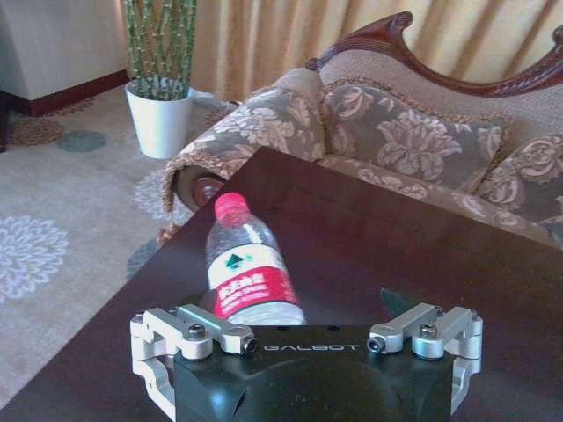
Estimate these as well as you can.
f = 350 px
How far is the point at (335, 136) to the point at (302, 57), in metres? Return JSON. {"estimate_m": 0.99}
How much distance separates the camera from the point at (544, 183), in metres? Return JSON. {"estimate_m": 1.20}
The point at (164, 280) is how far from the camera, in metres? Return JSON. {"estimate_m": 0.32}
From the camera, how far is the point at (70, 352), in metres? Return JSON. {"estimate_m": 0.26}
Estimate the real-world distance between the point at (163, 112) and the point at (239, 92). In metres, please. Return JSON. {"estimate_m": 0.77}
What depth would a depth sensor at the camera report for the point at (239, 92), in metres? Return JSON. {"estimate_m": 2.34}
